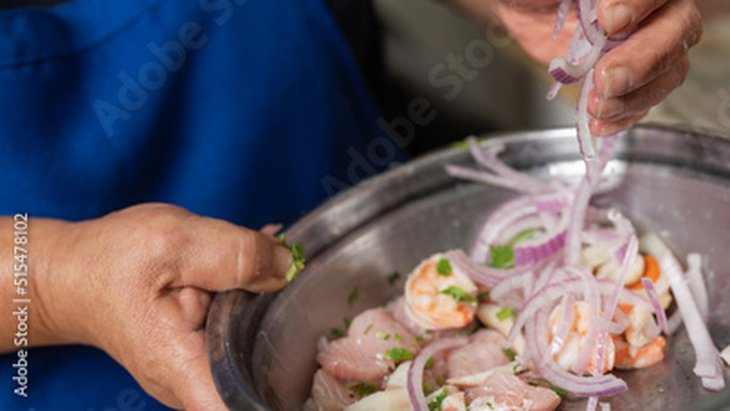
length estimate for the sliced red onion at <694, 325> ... 3 inches
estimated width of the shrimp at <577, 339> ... 1 inch
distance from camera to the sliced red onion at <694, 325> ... 27 inches
